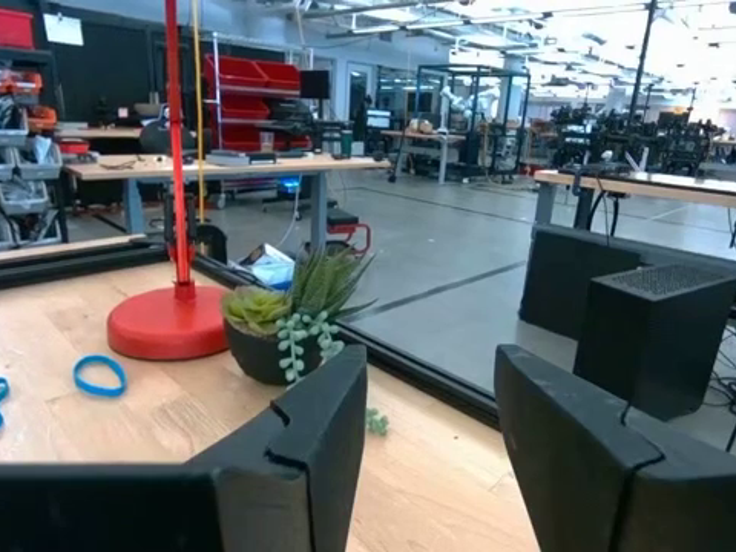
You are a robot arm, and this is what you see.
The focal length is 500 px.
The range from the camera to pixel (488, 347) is 2384 mm.
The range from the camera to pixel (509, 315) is 2776 mm.
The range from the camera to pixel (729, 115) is 4109 mm.
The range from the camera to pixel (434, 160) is 5486 mm.
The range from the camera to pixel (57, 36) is 3689 mm.
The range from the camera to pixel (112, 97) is 4083 mm.
